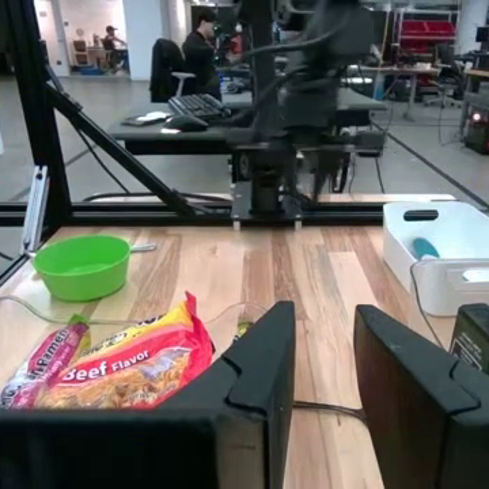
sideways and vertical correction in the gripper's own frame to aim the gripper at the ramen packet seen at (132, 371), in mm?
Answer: 104 mm to the left / 110 mm down.
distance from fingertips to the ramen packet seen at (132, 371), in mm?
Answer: Roughly 199 mm.
